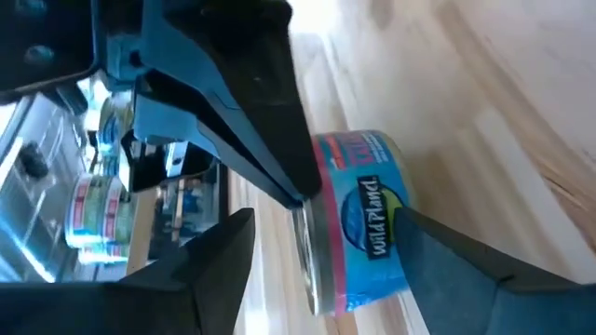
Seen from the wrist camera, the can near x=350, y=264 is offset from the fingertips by 0.7 cm right.
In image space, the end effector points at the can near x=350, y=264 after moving down.
